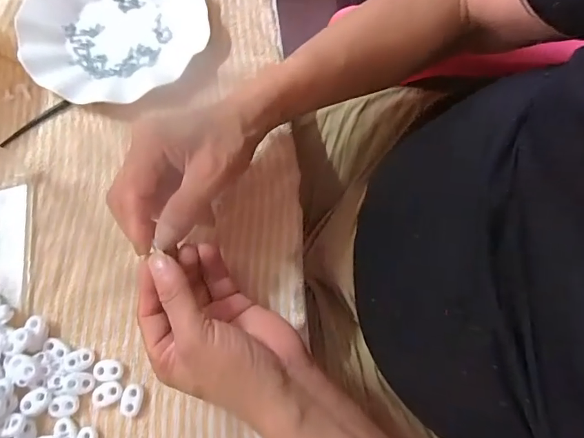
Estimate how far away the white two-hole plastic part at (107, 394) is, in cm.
32.7
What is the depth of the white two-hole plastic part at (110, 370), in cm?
33.1
